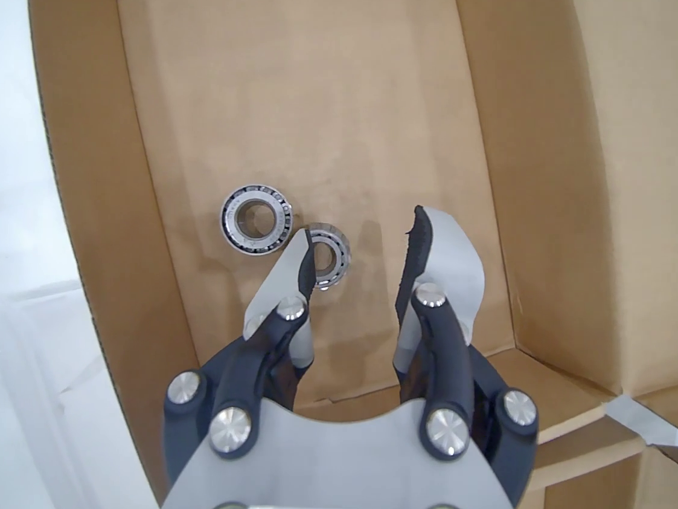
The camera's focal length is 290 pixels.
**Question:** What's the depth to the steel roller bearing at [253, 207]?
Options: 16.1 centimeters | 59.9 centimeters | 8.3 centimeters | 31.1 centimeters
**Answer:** 16.1 centimeters

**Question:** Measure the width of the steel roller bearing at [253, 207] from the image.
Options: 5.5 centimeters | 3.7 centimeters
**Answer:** 3.7 centimeters

